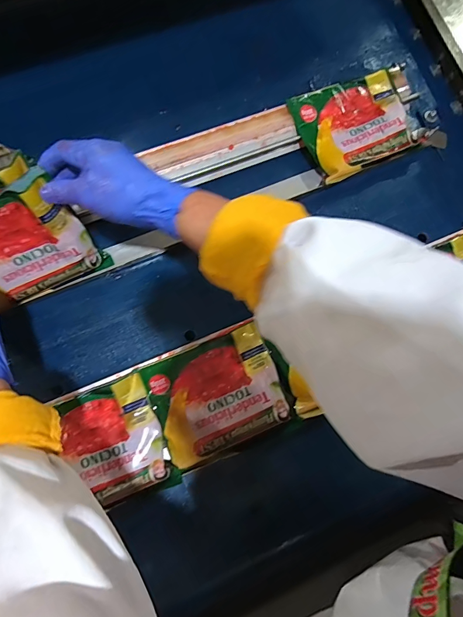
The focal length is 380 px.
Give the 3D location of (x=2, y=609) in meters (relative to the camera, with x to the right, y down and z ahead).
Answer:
(-0.115, 0.152, 0.190)

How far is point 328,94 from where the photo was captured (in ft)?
1.611

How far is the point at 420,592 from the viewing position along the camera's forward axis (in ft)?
0.572

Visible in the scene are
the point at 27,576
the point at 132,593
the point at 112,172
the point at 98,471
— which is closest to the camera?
the point at 27,576

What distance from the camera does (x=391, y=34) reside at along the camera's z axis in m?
0.544

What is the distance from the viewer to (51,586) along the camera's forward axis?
0.699 ft

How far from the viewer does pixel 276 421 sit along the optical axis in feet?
1.338

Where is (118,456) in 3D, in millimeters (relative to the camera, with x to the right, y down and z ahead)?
(-116, 152, 389)

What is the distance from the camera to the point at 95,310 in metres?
0.441

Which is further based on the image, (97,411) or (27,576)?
(97,411)

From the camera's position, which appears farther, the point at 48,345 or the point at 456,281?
the point at 48,345

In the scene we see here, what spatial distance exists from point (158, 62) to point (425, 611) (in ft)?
2.222

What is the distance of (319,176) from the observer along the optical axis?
1.592ft

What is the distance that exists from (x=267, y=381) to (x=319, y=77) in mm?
416

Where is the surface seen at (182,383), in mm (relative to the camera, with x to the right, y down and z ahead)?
(-53, 82, 412)

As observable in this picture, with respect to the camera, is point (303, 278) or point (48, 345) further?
point (48, 345)

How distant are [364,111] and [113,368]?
1.468 ft

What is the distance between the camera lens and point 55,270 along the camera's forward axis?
1.361ft

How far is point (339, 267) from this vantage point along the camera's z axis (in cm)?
23.5

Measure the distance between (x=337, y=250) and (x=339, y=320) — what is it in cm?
4.5

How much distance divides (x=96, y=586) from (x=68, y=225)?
31.5 centimetres

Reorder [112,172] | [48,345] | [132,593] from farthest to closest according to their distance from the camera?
[48,345]
[112,172]
[132,593]

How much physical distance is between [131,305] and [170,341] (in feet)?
0.205
